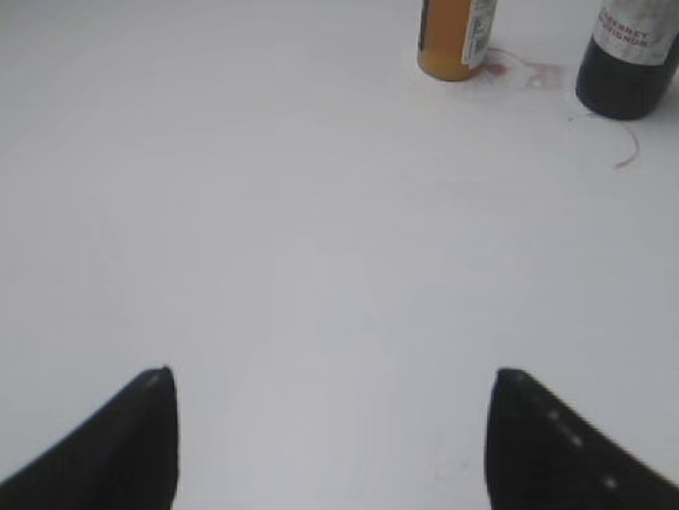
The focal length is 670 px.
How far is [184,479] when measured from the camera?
0.32 meters

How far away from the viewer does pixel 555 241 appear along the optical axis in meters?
0.41

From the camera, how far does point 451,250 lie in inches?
15.93

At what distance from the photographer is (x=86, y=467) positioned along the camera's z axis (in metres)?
0.08

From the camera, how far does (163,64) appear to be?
1.697ft

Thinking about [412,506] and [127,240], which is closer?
[412,506]

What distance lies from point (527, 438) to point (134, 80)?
47.2cm

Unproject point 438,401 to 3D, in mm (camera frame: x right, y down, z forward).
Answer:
(51, 75, 346)

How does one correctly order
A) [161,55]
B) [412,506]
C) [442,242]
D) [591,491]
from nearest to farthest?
[591,491]
[412,506]
[442,242]
[161,55]

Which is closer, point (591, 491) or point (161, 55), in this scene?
point (591, 491)

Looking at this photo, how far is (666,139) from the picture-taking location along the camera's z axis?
0.46 metres

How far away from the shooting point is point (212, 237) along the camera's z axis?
0.41m

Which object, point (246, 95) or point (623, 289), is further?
point (246, 95)

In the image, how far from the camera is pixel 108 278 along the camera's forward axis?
0.39 m

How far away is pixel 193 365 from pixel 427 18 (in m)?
0.29

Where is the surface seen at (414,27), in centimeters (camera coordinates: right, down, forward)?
(6.1, -18.5, 54.2)

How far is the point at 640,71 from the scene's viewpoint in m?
0.44

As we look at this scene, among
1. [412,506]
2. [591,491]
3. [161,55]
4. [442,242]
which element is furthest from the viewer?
[161,55]

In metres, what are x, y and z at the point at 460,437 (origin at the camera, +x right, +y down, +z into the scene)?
(0.060, 0.090, 0.335)

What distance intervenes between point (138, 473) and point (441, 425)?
260 millimetres

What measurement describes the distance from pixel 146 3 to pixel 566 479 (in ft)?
1.88

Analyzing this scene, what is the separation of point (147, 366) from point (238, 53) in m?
0.28

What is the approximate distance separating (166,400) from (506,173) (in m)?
0.37
